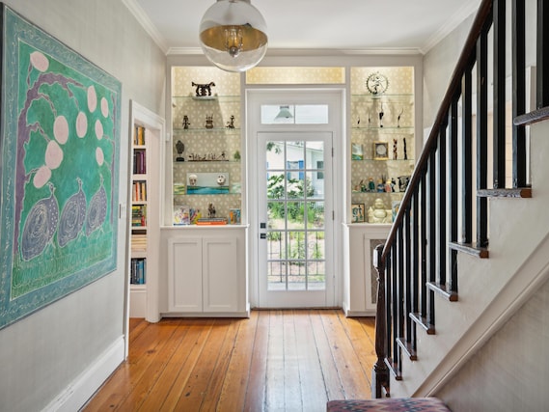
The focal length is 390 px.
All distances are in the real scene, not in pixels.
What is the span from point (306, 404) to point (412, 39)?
3.47 m

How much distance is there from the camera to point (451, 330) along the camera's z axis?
4.57 feet

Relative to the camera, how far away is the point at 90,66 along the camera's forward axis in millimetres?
2386

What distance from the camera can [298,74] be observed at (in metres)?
4.36

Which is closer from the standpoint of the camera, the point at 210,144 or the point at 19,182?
the point at 19,182

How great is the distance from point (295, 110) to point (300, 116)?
85 mm

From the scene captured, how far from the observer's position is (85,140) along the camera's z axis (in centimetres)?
234

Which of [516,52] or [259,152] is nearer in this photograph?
[516,52]

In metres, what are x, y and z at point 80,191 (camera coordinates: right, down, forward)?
(-1.14, -0.09, 2.28)

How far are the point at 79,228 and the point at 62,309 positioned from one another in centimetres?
46

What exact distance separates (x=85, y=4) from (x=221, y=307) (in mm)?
2887

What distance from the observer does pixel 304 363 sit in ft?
9.70

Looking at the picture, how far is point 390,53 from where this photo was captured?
4.15 m

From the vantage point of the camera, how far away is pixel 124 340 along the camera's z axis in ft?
9.99

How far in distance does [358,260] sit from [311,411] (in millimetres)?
2019

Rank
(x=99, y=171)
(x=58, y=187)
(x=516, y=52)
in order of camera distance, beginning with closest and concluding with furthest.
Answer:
(x=516, y=52) < (x=58, y=187) < (x=99, y=171)

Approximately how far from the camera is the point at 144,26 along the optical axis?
3.39m

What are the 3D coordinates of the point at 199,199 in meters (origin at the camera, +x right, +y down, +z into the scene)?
(-0.83, -0.07, 4.25)

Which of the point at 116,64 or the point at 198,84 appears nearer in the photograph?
the point at 116,64

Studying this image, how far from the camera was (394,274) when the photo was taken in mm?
2110

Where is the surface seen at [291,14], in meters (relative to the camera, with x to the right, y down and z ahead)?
(0.15, -1.64, 3.31)

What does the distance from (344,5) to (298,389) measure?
295 cm

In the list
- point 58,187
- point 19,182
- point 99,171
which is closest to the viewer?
point 19,182
